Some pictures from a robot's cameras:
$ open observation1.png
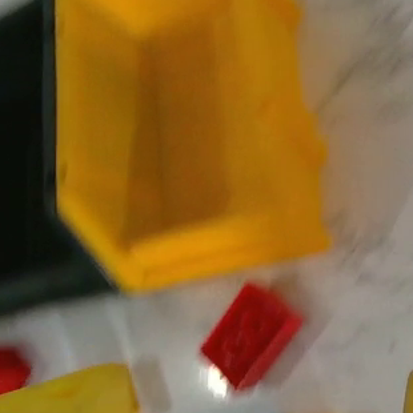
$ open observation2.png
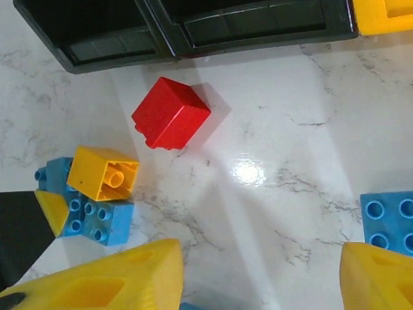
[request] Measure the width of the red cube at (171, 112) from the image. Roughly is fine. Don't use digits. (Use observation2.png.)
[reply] Four centimetres.
